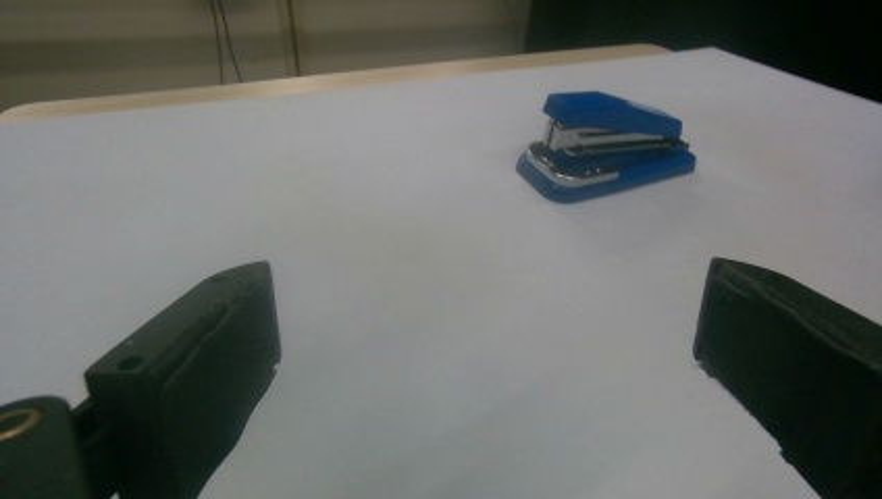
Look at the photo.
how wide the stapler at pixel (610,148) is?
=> About 6.8 cm, judging by the image.
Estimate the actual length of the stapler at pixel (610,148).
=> around 11.6 cm
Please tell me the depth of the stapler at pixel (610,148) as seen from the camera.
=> Maybe 30.3 cm.
